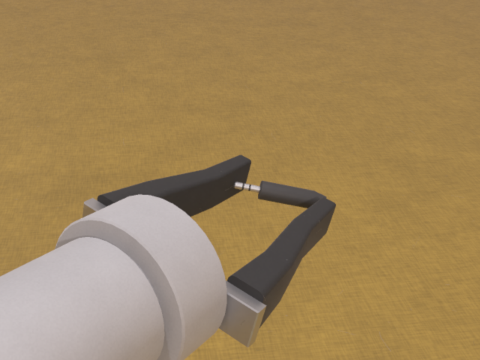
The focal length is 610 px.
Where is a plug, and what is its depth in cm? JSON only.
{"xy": [283, 193], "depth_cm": 31.4}
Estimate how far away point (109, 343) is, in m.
0.18
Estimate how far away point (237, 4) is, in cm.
172.2
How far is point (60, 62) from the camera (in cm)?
119.4
